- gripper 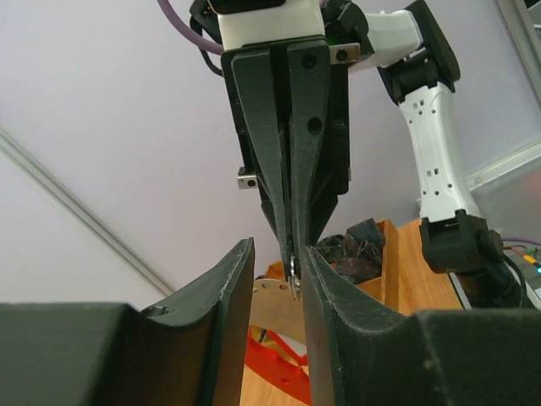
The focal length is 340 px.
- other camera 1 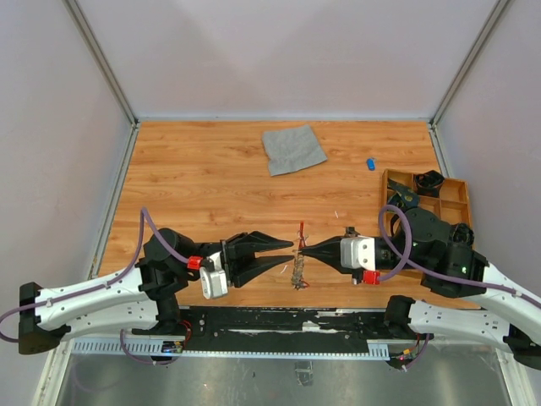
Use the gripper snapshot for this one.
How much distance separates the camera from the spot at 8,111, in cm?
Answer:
That's 80.8 cm.
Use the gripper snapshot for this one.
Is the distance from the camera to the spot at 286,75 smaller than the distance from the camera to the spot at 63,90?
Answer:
yes
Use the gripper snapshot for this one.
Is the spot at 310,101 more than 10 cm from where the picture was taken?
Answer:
yes
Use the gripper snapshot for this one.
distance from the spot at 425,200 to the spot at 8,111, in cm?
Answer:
My estimate is 92.7 cm.
